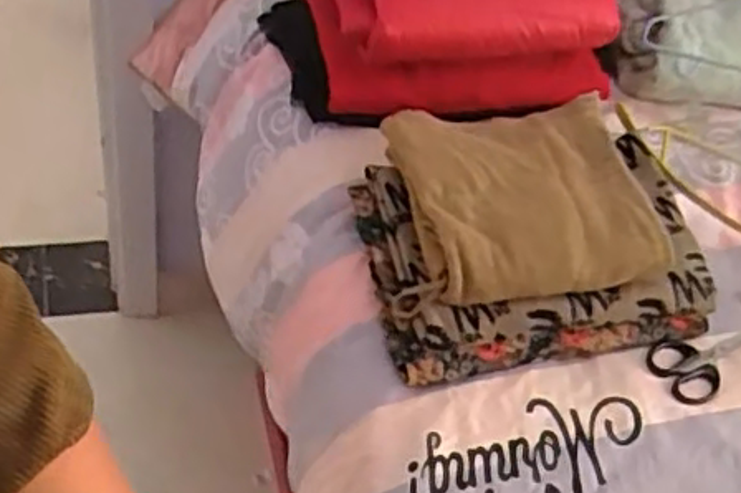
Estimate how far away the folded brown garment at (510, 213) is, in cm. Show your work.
Opposite edges: (414, 230), (652, 202)
Physical size ≈ 20.8 cm
Apparent size = √((652 − 414)² + (230 − 202)²) = 240 px
Focal length ≈ 940 px
Depth = focal length × physical size / apparent size = 940 × 20.8 / 240 = 81.5 cm
